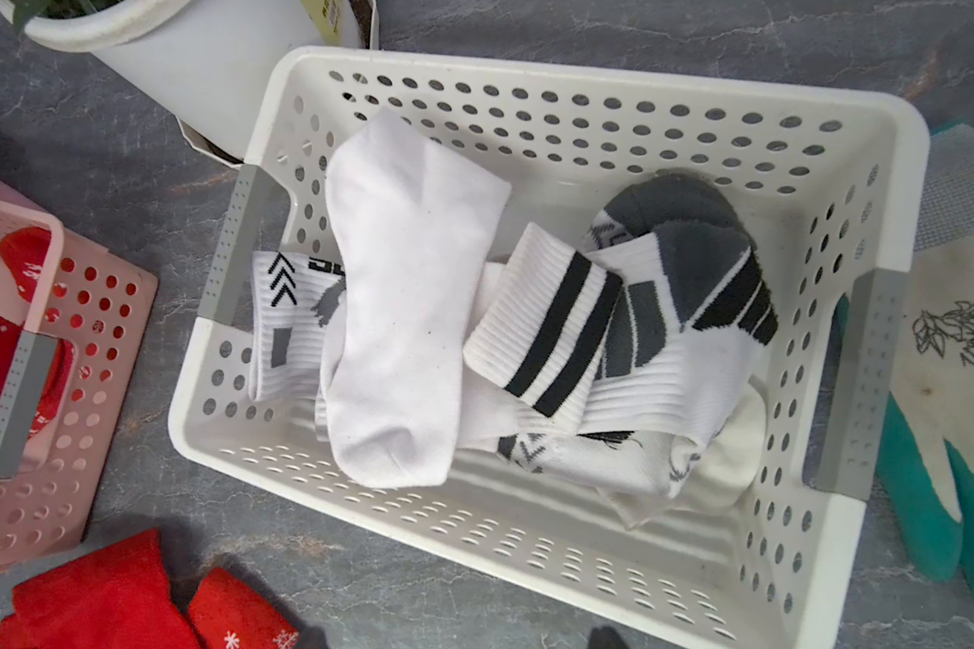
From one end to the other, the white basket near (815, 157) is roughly 29.5 cm.
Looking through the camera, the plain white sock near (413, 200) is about 24.6 cm away.
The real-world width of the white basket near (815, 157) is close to 20.6 cm.
